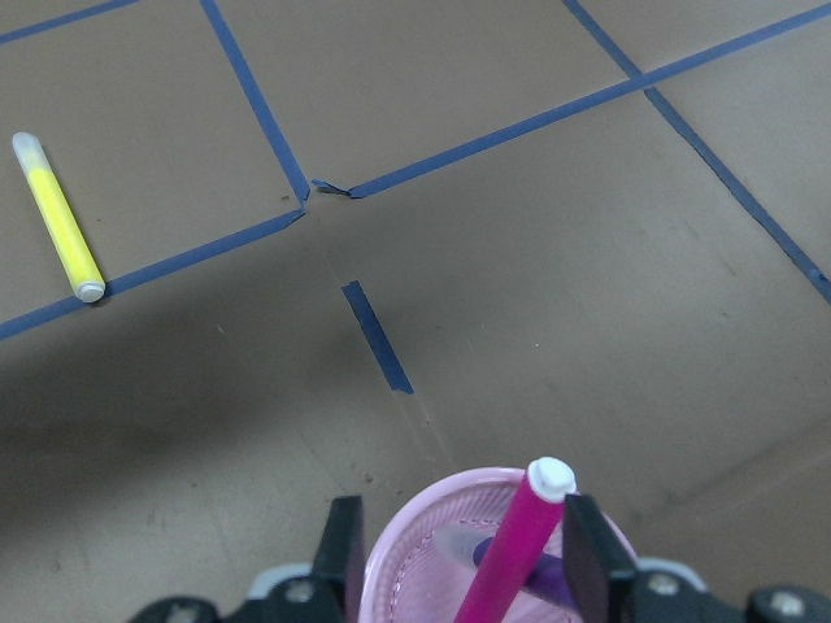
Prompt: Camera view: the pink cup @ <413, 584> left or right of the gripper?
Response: Looks like left.

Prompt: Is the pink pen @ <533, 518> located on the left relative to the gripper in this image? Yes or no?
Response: No.

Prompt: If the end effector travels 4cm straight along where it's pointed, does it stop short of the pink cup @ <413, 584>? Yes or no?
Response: Yes.

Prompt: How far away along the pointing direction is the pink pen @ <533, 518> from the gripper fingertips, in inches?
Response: The pink pen @ <533, 518> is 0.6in ahead.

